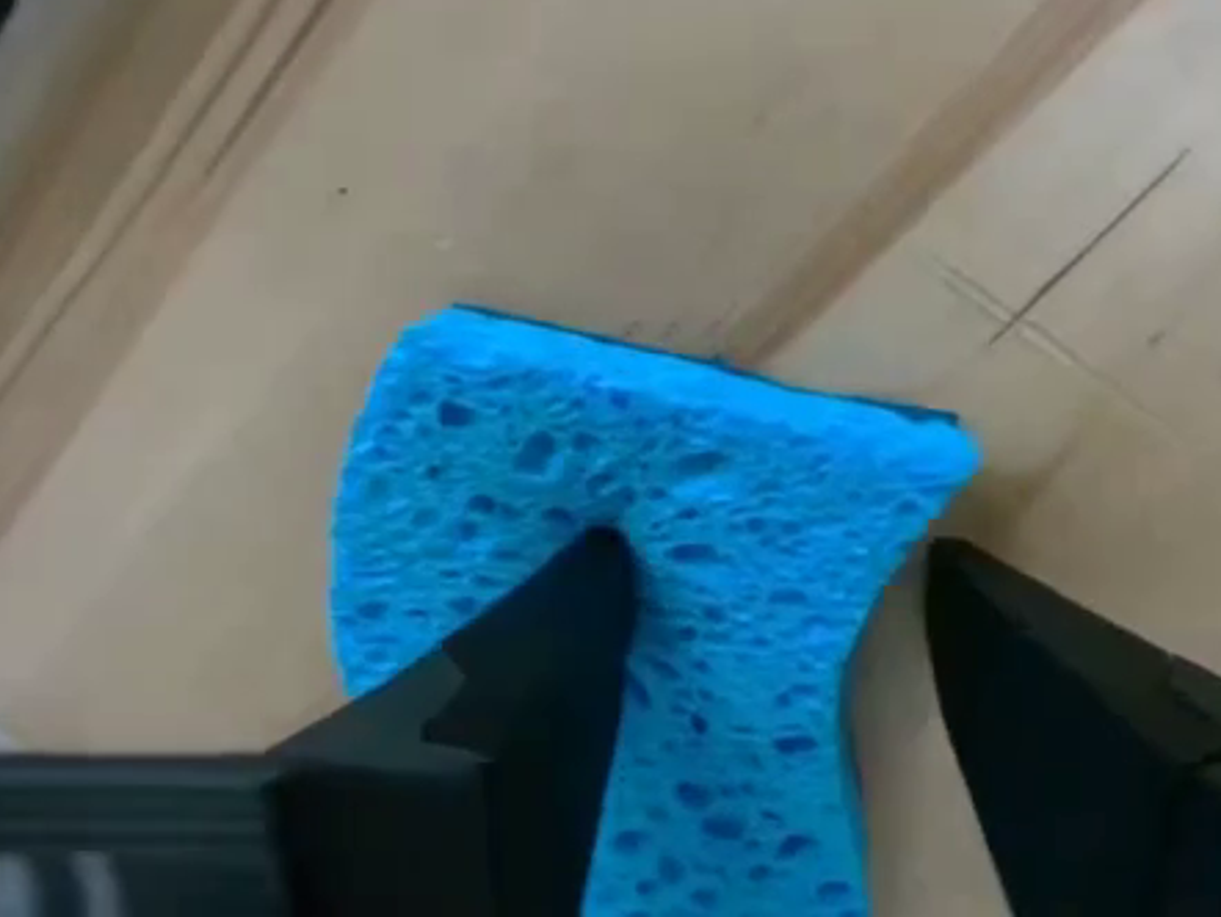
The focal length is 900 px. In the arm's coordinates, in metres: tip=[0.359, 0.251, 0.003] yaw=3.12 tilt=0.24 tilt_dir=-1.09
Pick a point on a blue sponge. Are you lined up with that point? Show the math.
Blue sponge: pixel (639, 600)
Spot straight below the gripper: (796, 584)
Gap right in the image: about -0.016 m
Gap up in the image: about 0.003 m
Image right, in the arm's axes = (cos(yaw), sin(yaw)) = (cos(3.12), sin(3.12)) = (-1.000, 0.022)
Image up, in the arm's axes = (-sin(yaw), cos(yaw)) = (-0.022, -1.000)
Move = gap right * image right + gap up * image up = -0.016 * (-1.000, 0.022) + 0.003 * (-0.022, -1.000) = (0.016, -0.003) m
Target = tip + move = (0.359, 0.251) + (0.016, -0.003) = (0.375, 0.248) m
Distance to move = sqrt(0.016^2 + (-0.003)^2) = 0.016 m
Lined up (within 0.02 m)? 0.016 < 0.02, so yes
